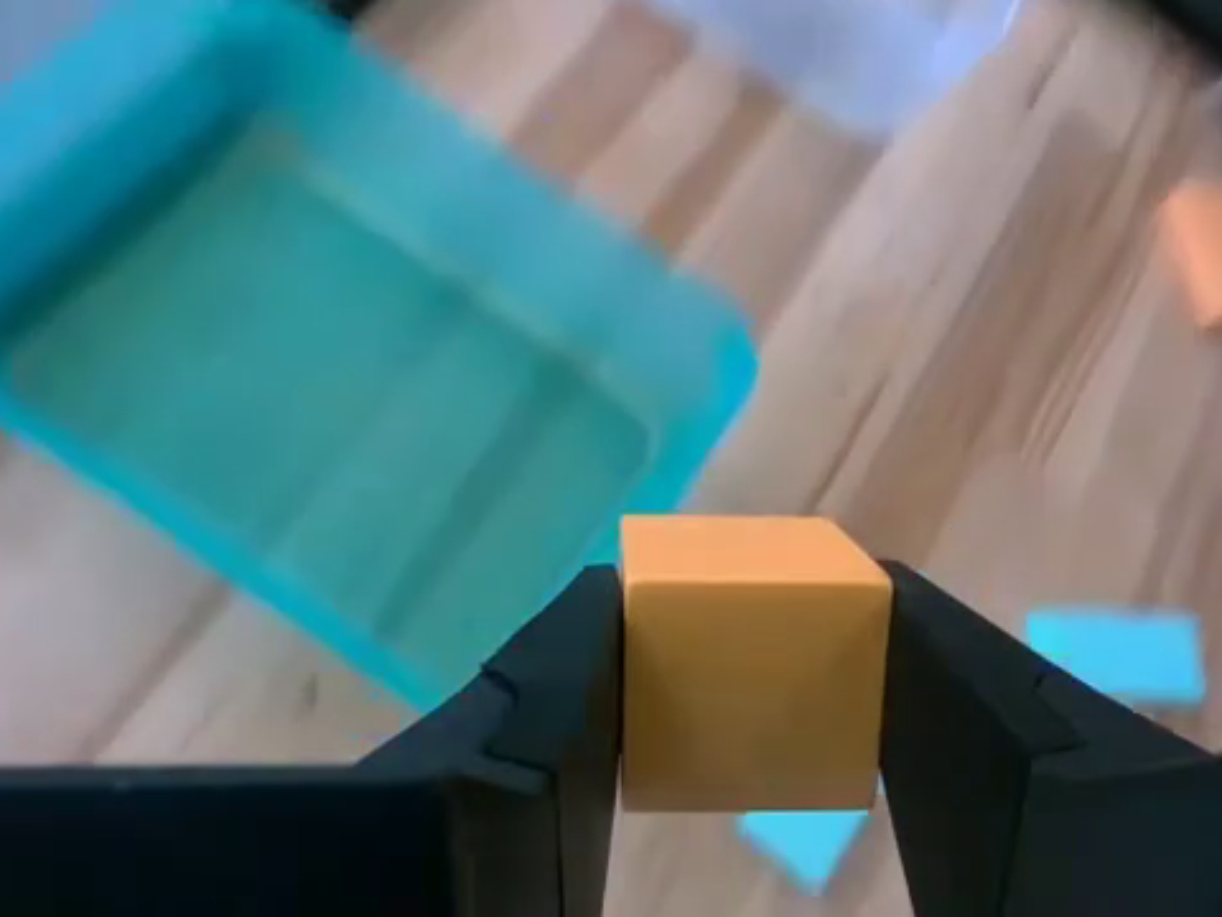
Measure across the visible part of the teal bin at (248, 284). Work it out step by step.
True size ≈ 12.9 cm
Opposite edges: (152, 519), (429, 98)
Size in pixels = sqrt((429 - 152)^2 + (519 - 98)^2) = 504 px
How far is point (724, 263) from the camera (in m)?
0.30
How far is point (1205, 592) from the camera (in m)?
0.32
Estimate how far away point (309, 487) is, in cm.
24.2
